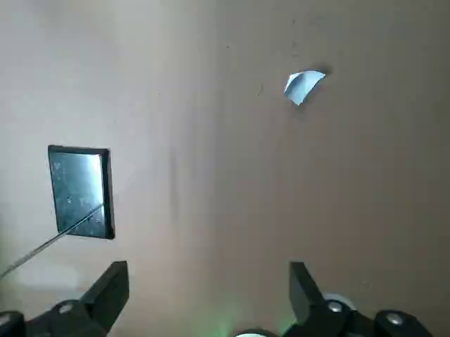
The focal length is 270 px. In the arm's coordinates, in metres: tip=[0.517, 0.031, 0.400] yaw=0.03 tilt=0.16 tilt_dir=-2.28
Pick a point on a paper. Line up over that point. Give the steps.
Paper: at (300, 83)
Going straight down, the gripper lands at: (244, 150)
Gap right in the image ≈ 0.101 m
Gap up in the image ≈ 0.124 m
Image right, in the arm's axes = (cos(yaw), sin(yaw)) = (cos(0.03), sin(0.03)) = (1.000, 0.030)
Image up, in the arm's axes = (-sin(yaw), cos(yaw)) = (-0.030, 1.000)
Move = gap right · image right + gap up · image up = 0.101 · (1.000, 0.030) + 0.124 · (-0.030, 1.000) = (0.097, 0.127) m
Target = tip + move = (0.517, 0.031) + (0.097, 0.127) = (0.614, 0.158) m
Length of the move = √(0.097² + 0.127²) = 0.160 m
Lined up to begin with (within 0.02 m)? 0.160 ≥ 0.02, so no
